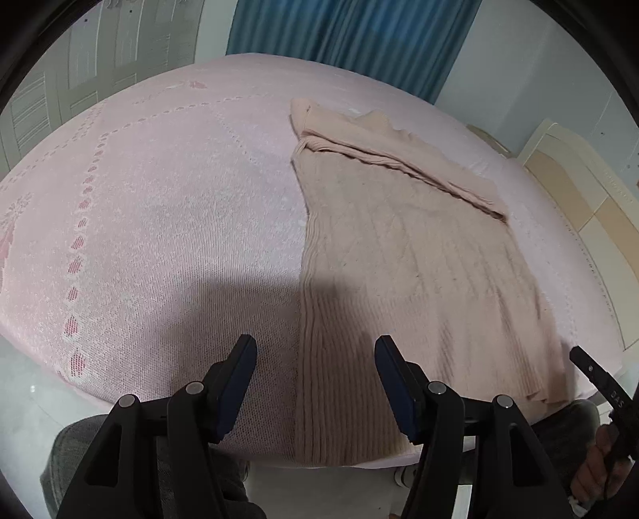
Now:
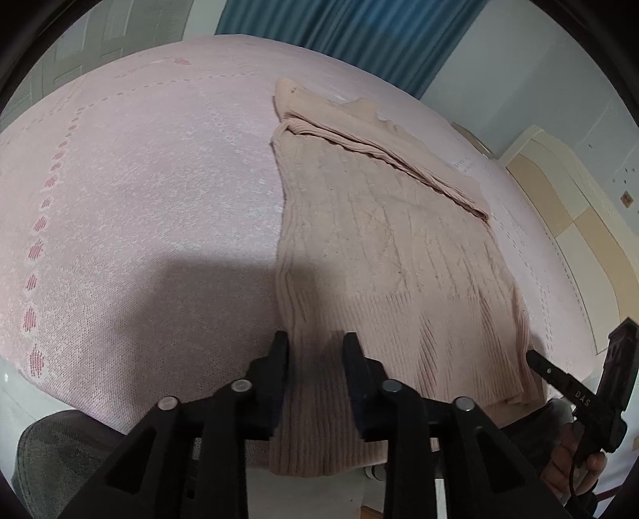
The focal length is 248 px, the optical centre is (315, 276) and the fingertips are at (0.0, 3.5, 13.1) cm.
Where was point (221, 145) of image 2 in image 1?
[245, 166]
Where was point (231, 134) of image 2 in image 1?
[253, 155]
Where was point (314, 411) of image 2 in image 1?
[335, 405]
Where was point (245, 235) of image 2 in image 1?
[273, 249]
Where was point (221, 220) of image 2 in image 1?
[250, 236]
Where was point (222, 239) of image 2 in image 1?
[252, 252]
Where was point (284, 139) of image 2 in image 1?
[303, 157]
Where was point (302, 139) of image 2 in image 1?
[321, 155]
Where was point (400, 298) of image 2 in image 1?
[418, 301]
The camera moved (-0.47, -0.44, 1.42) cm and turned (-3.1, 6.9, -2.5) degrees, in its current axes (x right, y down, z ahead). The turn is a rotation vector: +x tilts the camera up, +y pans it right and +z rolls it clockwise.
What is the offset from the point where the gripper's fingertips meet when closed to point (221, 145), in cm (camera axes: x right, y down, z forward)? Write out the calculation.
Match in image 1: (245, 166)
Lens distortion: too large to triangulate
Depth by eye ≈ 19.3 cm
Right of the camera ≈ -8.7 cm
Down from the camera ≈ -12.2 cm
Offset = (right, down, depth) - fingertips = (-8.7, -12.2, 19.3) - (0.0, 3.5, 13.1) = (-8.7, -15.7, 6.2) cm
If I closed now, would that point be between the fingertips? no
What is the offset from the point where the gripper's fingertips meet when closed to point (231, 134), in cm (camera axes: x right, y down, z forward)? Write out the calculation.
Match in image 1: (253, 155)
Lens distortion: too large to triangulate
Depth by eye ≈ 20.8 cm
Right of the camera ≈ -8.5 cm
Down from the camera ≈ -14.3 cm
Offset = (right, down, depth) - fingertips = (-8.5, -14.3, 20.8) - (0.0, 3.5, 13.1) = (-8.5, -17.8, 7.7) cm
If I closed now, would that point be between the fingertips? no
